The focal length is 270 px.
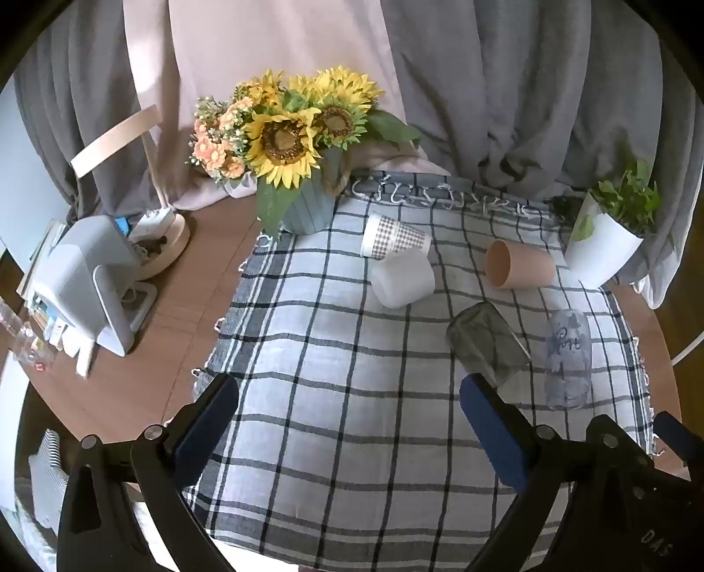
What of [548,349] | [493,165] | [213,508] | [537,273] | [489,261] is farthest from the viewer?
[493,165]

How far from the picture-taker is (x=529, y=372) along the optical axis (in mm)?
289

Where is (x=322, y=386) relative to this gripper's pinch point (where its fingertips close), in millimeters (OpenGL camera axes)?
(-30, -66, -166)

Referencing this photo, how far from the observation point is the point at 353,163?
1.582 feet

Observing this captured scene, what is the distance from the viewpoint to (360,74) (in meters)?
0.329

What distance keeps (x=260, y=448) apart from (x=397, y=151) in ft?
1.776

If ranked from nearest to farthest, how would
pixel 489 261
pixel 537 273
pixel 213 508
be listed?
pixel 213 508 → pixel 537 273 → pixel 489 261

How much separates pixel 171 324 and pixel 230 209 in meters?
0.299

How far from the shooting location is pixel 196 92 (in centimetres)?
38.3

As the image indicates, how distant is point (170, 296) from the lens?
0.392 metres

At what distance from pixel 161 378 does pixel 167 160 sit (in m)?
0.491

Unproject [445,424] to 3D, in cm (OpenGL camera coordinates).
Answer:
(10.6, -13.9, -26.3)

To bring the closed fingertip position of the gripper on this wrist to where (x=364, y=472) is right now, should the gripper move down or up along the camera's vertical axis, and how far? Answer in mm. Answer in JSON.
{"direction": "down", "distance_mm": 144}

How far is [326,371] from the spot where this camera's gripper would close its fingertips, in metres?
0.186

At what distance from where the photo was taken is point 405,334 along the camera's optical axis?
33.4cm

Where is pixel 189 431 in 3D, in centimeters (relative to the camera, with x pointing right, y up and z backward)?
(-4.8, -4.0, -6.4)

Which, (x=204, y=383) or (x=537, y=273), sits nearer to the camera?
(x=204, y=383)

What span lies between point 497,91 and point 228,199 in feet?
1.992

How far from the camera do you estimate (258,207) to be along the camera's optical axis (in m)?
0.350

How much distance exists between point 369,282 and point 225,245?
27.9 centimetres

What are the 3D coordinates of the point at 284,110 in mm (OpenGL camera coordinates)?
(-71, 204, -235)

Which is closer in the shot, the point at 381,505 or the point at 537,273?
the point at 381,505

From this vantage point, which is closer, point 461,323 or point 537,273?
point 461,323

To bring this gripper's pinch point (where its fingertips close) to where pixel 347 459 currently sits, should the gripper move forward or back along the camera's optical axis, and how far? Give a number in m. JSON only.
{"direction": "forward", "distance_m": 0.116}

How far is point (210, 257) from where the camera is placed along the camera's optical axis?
443 millimetres

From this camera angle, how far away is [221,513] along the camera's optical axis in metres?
0.200

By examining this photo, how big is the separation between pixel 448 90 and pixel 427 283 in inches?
12.96
